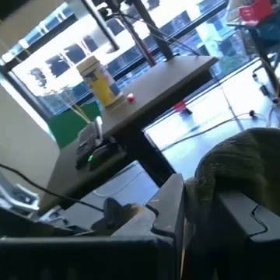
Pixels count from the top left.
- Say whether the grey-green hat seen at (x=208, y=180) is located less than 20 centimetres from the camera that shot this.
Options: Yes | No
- Yes
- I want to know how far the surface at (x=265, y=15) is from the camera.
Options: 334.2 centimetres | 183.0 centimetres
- 183.0 centimetres
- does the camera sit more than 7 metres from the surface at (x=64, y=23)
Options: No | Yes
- No
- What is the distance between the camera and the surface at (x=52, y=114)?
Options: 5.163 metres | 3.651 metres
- 3.651 metres
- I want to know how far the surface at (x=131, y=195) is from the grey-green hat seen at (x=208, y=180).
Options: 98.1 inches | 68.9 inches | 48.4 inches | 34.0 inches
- 98.1 inches
